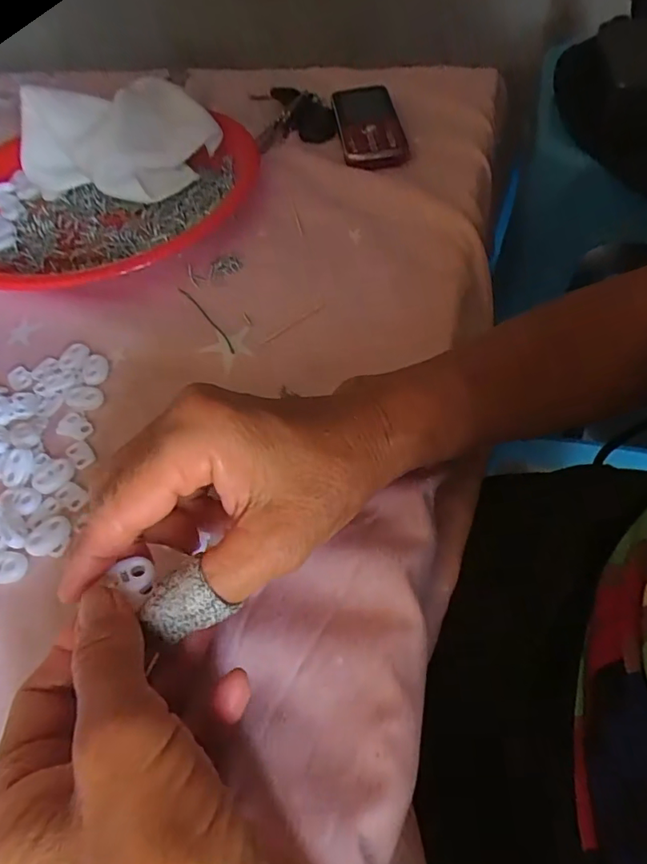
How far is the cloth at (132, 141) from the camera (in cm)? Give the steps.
Edges: (20, 143), (222, 138)
Actual size ~ 16.4 cm
Size in pixels = sqrt((222 - 20)**2 + (143 - 138)**2) = 202 px
Focal length ~ 540 px
Distance from the camera = focal length * actual size / size in pixels = 540 * 16.4 / 202 = 43.8 cm
